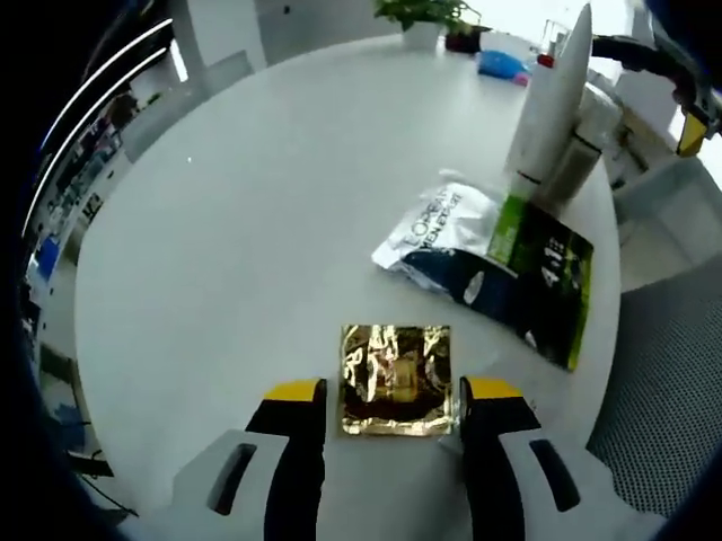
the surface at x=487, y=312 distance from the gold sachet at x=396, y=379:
6.7 cm
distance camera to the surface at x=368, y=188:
18.8 cm
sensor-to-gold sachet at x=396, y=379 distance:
12.2 cm
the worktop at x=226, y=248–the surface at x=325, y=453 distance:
17.1 cm
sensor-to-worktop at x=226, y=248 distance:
16.8 cm
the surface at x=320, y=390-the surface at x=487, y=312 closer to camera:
The surface at x=320, y=390
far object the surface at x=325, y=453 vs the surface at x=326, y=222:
The surface at x=326, y=222
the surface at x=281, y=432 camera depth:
6.4 cm
